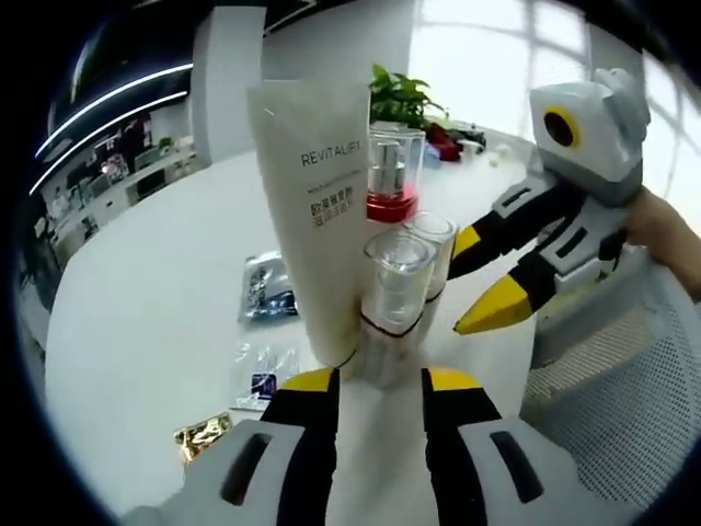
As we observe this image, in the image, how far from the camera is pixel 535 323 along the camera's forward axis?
21.5 cm

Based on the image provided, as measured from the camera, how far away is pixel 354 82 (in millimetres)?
66

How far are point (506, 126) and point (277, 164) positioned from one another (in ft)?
7.345

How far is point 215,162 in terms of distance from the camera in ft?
6.086

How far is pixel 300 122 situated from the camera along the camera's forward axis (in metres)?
0.058

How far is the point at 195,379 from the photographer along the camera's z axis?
14.5 centimetres

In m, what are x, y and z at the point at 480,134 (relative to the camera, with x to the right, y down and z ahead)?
(0.678, -0.866, 1.180)

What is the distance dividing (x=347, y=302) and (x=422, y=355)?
11.0cm

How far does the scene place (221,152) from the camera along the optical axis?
1.869 metres

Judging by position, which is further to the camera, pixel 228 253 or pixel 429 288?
pixel 228 253

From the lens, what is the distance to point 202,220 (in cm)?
36.3

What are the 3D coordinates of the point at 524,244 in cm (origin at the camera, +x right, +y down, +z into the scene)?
(11.4, -1.9, 15.0)

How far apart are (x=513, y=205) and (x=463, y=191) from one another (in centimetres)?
43.7

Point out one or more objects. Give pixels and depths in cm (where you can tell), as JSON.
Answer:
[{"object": "tall white tube", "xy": [317, 208], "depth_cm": 7.8}, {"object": "clear-capped bottle", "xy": [394, 289]}, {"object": "red-collared pump bottle", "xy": [392, 175], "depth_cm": 11.5}, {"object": "white table", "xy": [141, 329]}]

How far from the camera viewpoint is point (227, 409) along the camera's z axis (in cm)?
13.3

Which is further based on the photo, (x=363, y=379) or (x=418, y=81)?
(x=418, y=81)

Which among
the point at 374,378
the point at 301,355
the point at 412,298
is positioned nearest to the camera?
the point at 412,298

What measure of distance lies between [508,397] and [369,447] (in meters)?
0.123
